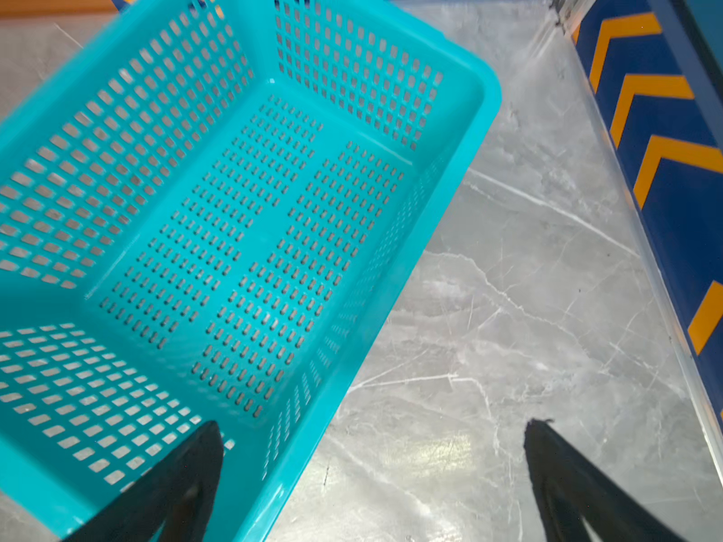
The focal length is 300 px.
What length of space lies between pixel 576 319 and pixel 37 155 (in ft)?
1.447

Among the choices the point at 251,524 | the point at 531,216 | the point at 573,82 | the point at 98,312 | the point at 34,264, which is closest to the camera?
the point at 251,524

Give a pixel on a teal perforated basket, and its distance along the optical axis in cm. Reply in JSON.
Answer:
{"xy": [480, 108], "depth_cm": 21.1}

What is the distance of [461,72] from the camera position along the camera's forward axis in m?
0.223

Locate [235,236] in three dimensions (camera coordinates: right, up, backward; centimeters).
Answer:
(-11.7, 3.0, -29.0)

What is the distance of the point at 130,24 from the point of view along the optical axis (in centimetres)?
21.6

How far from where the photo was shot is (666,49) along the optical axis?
312mm

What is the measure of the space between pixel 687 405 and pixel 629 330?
0.247 ft

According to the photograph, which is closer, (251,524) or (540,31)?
(251,524)

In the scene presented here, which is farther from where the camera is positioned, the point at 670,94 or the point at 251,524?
the point at 670,94

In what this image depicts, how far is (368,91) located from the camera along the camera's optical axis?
0.916 feet

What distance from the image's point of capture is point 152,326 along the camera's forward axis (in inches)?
10.62

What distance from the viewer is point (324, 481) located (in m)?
0.251

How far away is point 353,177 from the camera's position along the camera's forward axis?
30.7 cm

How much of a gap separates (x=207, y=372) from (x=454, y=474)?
22.1 cm

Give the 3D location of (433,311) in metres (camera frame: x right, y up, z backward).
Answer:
(0.068, -0.035, -0.284)

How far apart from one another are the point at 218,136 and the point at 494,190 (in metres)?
0.288

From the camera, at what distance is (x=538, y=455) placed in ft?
0.284
